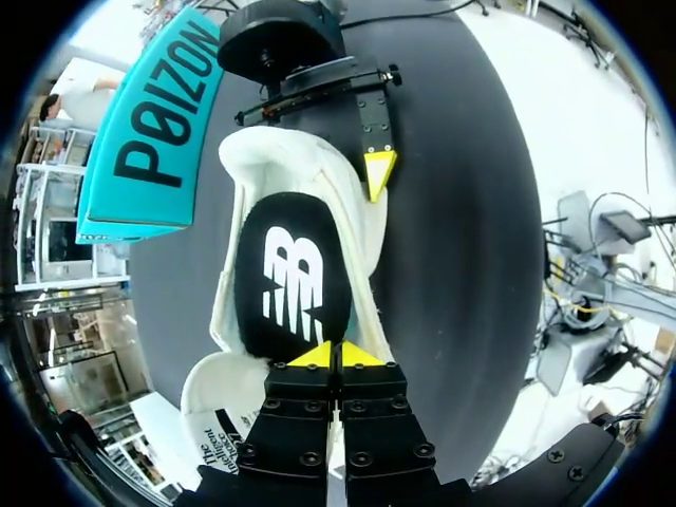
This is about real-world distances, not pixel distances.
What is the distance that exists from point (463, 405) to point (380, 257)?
0.550 feet

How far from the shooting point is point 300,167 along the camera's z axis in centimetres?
9.9

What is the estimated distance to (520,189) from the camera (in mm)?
139

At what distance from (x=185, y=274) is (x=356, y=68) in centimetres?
31.4

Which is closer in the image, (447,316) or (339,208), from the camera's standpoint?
(339,208)

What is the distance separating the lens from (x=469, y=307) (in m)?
0.158

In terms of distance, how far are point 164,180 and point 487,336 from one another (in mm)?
384

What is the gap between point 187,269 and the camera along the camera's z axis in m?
0.260

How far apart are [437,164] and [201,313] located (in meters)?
0.321

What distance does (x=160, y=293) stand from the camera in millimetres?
295

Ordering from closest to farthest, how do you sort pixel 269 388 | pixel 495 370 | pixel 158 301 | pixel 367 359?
pixel 269 388 → pixel 367 359 → pixel 495 370 → pixel 158 301

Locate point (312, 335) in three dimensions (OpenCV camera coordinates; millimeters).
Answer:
(-14, 40, 113)

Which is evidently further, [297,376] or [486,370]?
[486,370]

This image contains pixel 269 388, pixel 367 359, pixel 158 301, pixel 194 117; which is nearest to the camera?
pixel 269 388

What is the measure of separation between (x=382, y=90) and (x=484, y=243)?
5.50 inches

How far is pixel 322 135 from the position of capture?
191mm

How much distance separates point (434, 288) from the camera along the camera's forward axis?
0.166 meters

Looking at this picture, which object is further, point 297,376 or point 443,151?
point 443,151

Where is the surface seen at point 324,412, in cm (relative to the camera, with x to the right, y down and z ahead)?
(-0.5, 5.4, 6.6)

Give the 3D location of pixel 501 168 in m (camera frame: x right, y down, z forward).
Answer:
(0.140, -0.078, 0.143)

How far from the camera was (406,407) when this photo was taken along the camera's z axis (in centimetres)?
6.5

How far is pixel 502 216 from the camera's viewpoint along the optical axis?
5.75 inches
